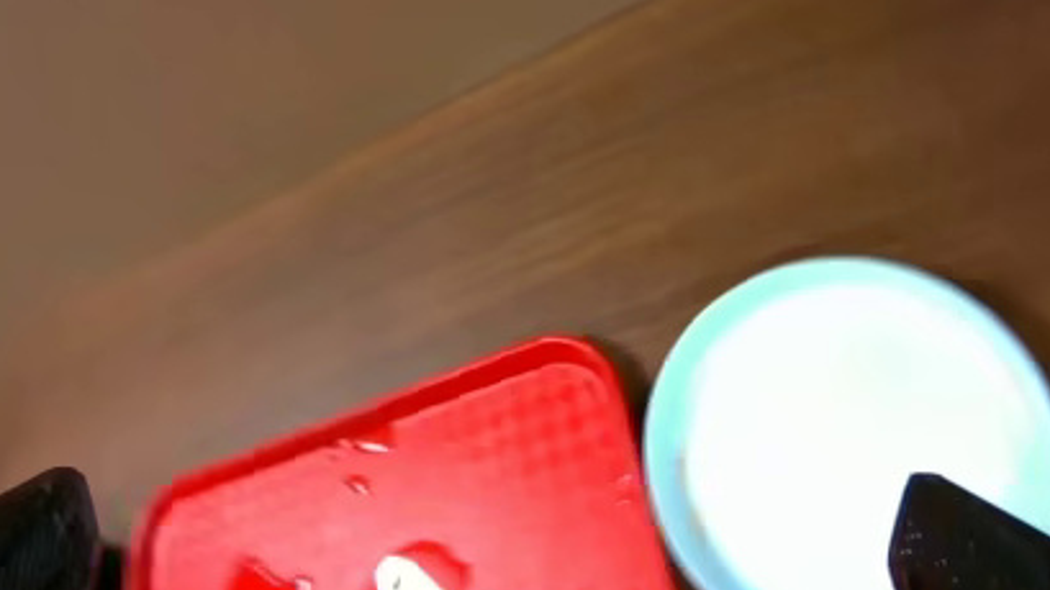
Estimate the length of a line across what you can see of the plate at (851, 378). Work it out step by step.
Actual span ≈ 18.8 cm
Edge pixels: (692, 582), (1002, 324)
Span in the image = √((1002 − 692)² + (582 − 324)²) = 403 px
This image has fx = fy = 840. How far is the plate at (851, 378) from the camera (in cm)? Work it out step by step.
Depth = focal length × actual span / span in the image = 840 × 18.8 / 403 = 39.2 cm
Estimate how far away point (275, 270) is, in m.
0.685
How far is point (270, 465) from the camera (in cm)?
59.8
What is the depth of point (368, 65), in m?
0.605
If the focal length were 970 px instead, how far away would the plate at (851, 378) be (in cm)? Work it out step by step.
Depth = focal length × actual span / span in the image = 970 × 18.8 / 403 = 45.3 cm
